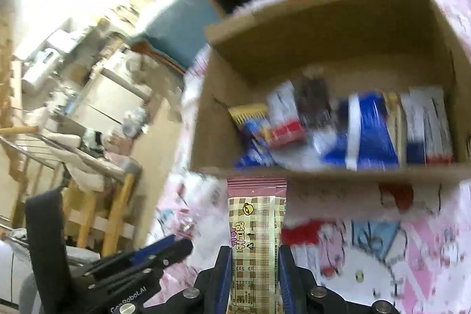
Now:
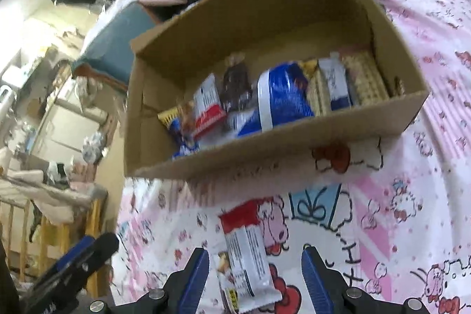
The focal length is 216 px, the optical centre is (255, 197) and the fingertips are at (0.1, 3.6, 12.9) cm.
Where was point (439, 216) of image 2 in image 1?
out of view
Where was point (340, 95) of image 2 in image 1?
[417, 140]
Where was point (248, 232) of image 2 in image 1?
[307, 250]
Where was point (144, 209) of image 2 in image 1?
[194, 202]
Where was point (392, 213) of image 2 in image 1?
[439, 259]
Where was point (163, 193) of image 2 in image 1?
[218, 191]
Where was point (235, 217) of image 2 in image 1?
[297, 233]
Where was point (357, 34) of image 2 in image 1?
[438, 76]
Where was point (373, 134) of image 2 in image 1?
[436, 182]
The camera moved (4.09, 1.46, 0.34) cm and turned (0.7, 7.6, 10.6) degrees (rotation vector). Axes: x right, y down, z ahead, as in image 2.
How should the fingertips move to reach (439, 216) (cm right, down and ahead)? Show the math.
In image 1: out of view, so can't triangulate
Estimated depth ≈ 13.0 cm
Right of the camera ≈ 15.4 cm
Down from the camera ≈ 1.6 cm
Offset = (right, down, depth) - fingertips = (15.4, 1.6, 13.0) - (0.1, 3.6, 12.9) = (15.3, -2.0, 0.1) cm
Between the fingers? no
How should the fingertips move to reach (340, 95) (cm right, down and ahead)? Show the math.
In image 1: (417, 140)
Lens distortion: too large to triangulate
Estimated depth ≈ 17.3 cm
Right of the camera ≈ 8.0 cm
Down from the camera ≈ -9.5 cm
Offset = (right, down, depth) - fingertips = (8.0, -9.5, 17.3) - (0.1, 3.6, 12.9) = (7.9, -13.1, 4.4) cm
Between the fingers? no
